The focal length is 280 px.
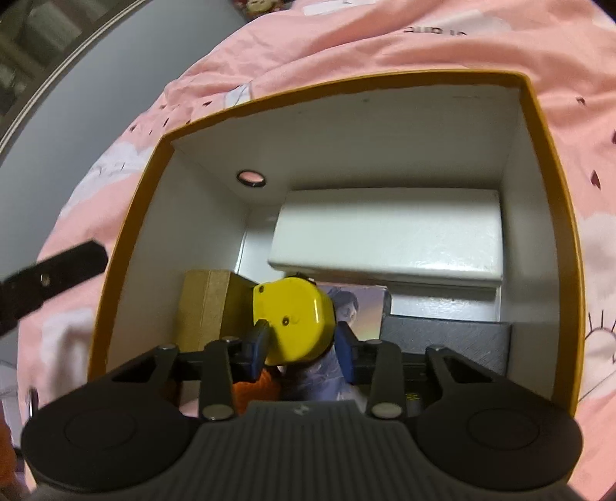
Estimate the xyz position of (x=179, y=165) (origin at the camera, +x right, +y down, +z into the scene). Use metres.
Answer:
(-0.088, -0.065, 0.184)

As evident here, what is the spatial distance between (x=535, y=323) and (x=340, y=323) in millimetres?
87

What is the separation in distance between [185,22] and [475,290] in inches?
70.55

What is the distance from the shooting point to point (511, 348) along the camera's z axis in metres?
0.113

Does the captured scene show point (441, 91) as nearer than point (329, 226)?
Yes

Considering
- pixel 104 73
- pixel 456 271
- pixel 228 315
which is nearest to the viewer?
pixel 456 271

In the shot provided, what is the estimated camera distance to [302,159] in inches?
6.88

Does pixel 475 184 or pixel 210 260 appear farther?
pixel 210 260

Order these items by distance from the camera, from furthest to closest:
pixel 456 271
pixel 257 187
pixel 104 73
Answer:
pixel 104 73 → pixel 257 187 → pixel 456 271

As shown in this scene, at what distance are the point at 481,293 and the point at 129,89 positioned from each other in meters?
1.473

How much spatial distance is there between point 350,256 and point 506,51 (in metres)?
0.262

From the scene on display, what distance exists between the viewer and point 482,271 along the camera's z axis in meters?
0.139

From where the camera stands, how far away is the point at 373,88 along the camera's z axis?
0.108m

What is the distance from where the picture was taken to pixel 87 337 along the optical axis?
188mm

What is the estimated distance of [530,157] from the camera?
0.086 m

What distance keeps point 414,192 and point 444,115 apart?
68mm

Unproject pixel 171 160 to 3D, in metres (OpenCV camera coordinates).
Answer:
(-0.092, -0.067, 0.177)

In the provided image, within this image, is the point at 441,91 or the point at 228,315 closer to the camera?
the point at 441,91

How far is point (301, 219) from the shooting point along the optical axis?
0.203 meters

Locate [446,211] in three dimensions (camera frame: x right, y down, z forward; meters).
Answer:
(0.087, -0.028, 0.160)

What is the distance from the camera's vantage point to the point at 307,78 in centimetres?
27.5

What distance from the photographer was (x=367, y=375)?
93mm

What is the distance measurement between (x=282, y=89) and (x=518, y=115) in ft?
0.840
